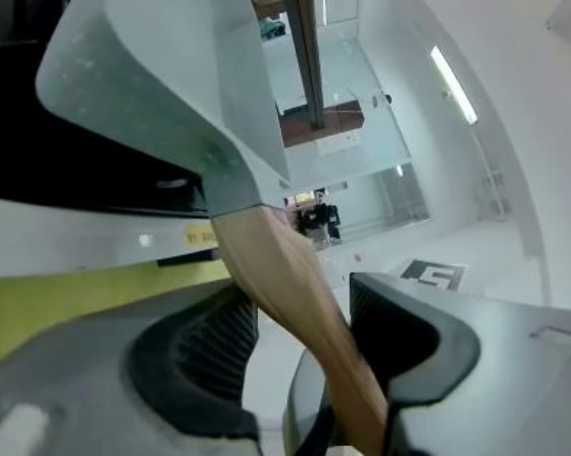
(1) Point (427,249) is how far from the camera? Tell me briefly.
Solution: Point (427,249) lies at roughly 253.5 centimetres from the camera.
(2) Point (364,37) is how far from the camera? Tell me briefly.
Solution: Point (364,37) lies at roughly 277.7 centimetres from the camera.
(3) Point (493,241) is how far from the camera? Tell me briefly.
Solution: Point (493,241) lies at roughly 188.7 centimetres from the camera.
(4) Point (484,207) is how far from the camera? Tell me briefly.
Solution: Point (484,207) lies at roughly 253.2 centimetres from the camera.
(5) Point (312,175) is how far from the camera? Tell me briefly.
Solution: Point (312,175) lies at roughly 320.1 centimetres from the camera.
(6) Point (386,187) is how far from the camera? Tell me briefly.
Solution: Point (386,187) lies at roughly 601.6 centimetres from the camera.
